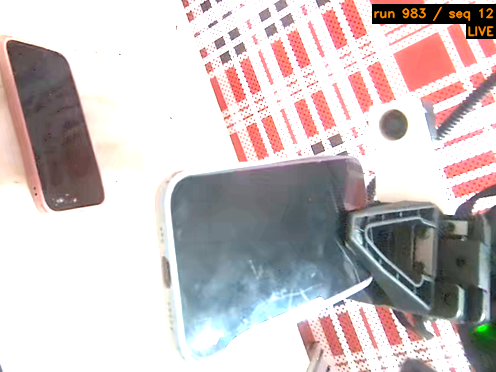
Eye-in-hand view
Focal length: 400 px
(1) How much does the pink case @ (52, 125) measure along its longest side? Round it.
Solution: 15 centimeters
